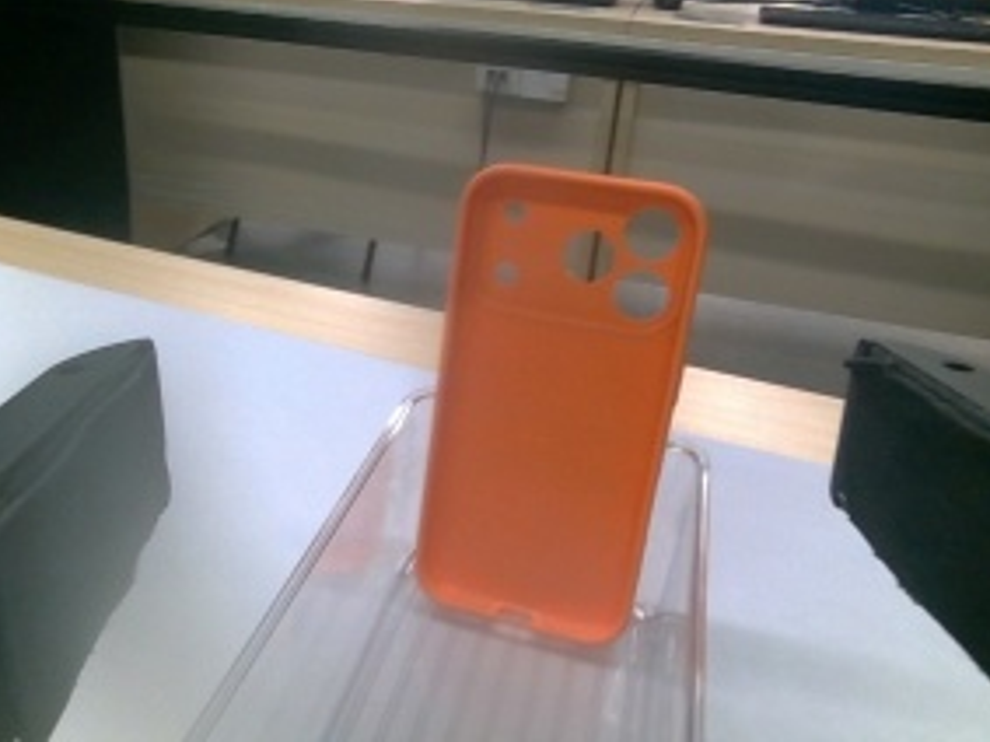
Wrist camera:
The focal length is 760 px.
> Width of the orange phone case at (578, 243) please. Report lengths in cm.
approx. 7.5 cm
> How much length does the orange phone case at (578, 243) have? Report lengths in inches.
approx. 6.0 in
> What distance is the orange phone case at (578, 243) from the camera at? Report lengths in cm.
approx. 23.6 cm
